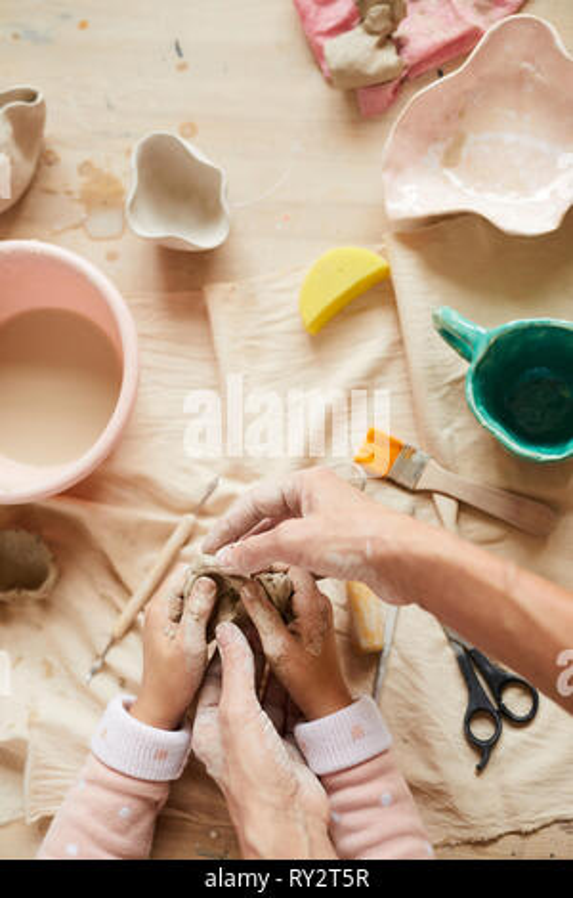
<question>So how far away from us is the ceramic bowl with irregular rim at pixel (x=176, y=195) in this picture?</question>
<answer>The camera is 1.011 metres from the ceramic bowl with irregular rim at pixel (x=176, y=195).</answer>
<question>What's the depth of the pink sweater sleeve at pixel (x=117, y=790) in this frame?</question>
<answer>Approximately 0.874 metres.</answer>
<question>Estimate the distance between the camera and the white cuff at pixel (x=140, y=744).</question>
<answer>That's 0.874 metres.</answer>
<question>Estimate the camera's range to point (x=558, y=549).</question>
<answer>Its depth is about 0.958 metres.</answer>
<question>Is the wooden modeling tool at pixel (x=153, y=579) less than 0.5 metres away from where the picture was taken? Reply YES or NO.</question>
<answer>NO</answer>
<question>How far back from the lens is point (x=486, y=612)?</question>
<answer>Looks like 0.758 metres.</answer>
<question>How far from the camera would you say point (x=268, y=115) is?</question>
<answer>It's roughly 1.028 metres from the lens.</answer>
